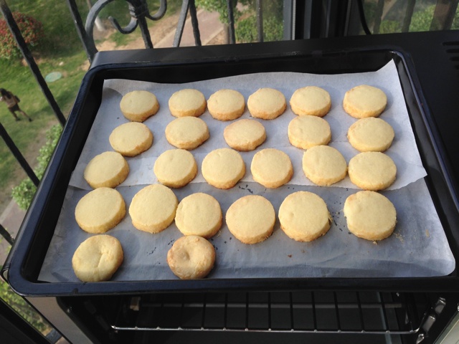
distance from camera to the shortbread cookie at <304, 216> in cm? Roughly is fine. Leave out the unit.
59
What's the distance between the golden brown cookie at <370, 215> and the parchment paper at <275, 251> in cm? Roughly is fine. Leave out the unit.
10
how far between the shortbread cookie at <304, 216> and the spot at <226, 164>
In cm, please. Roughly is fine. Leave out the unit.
11
